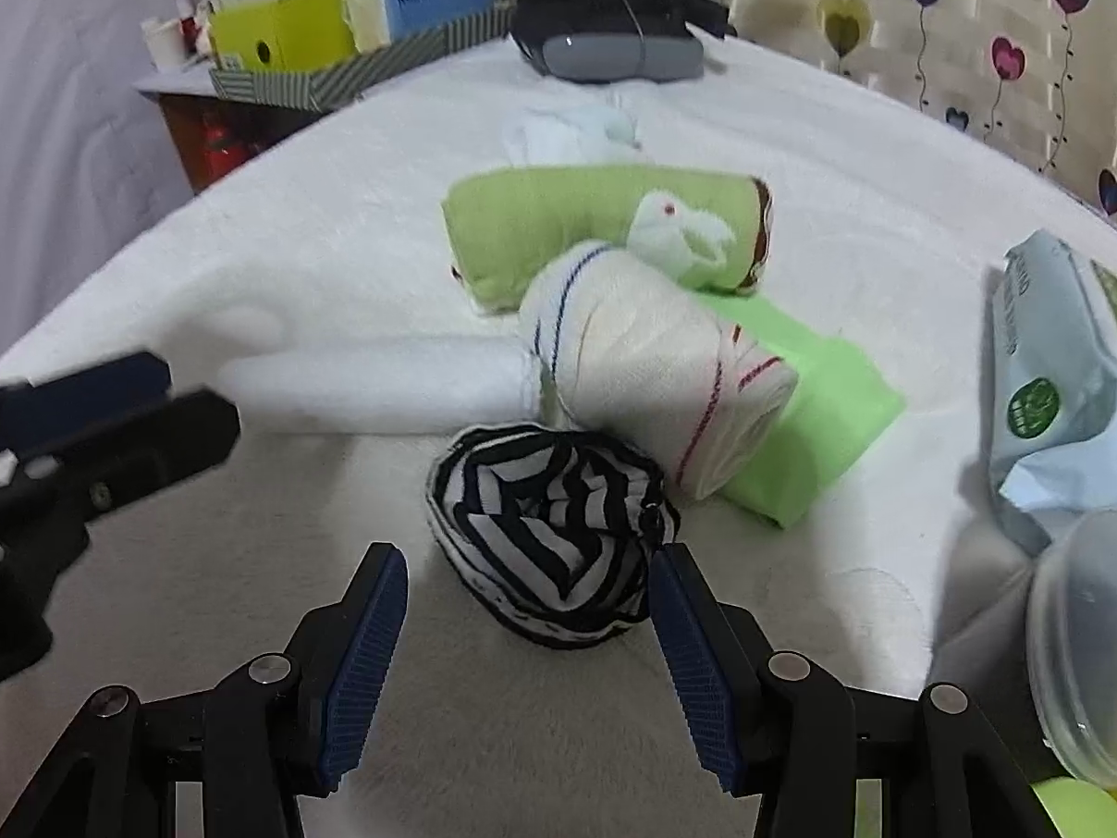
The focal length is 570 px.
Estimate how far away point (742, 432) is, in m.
0.129
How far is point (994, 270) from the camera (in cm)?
22.2
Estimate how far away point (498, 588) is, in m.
0.135
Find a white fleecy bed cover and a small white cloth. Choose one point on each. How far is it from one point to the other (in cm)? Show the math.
White fleecy bed cover: at (528, 827), depth: about 10.8 cm
Small white cloth: at (642, 363), depth: about 13.5 cm
Difference across the image: about 11.3 cm
Depth difference = 13.5 - 10.8 = 2.7 cm
Straight-line distance = sqrt(difference across the image^2 + depth difference^2) = sqrt(11.3^2 + 2.7^2) = 11.6 cm
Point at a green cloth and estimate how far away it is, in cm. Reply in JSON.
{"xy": [698, 226], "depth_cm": 17.6}
